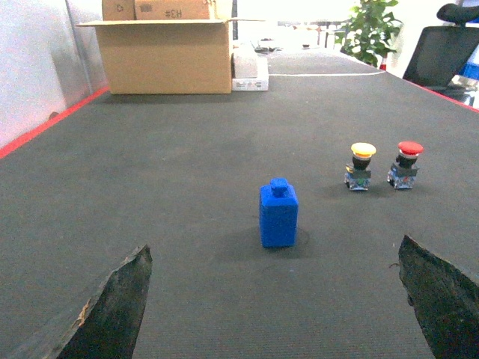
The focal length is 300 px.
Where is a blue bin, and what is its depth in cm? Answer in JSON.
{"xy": [278, 201], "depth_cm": 38.1}
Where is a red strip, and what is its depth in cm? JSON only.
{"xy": [28, 136], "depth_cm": 79.7}
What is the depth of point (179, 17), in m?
1.015
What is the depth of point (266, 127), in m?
0.824
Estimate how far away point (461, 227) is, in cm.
44.4
